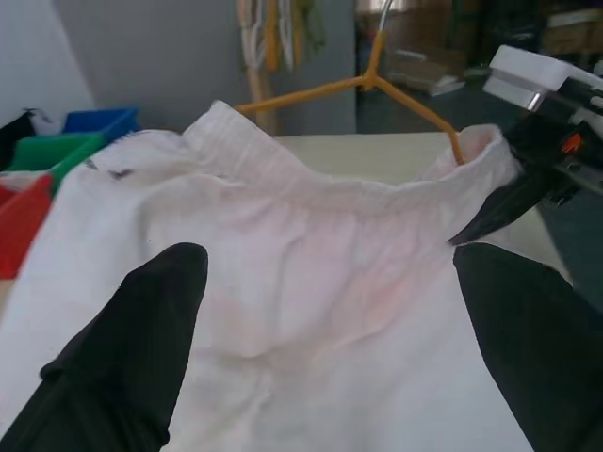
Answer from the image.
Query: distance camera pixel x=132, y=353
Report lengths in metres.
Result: That's 0.061m.
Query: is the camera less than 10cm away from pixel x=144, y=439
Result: Yes.
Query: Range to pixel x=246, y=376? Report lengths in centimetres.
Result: Pixel x=246, y=376 sits about 26.1cm away.
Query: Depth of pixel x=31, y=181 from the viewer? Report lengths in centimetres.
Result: 46.9cm, roughly.
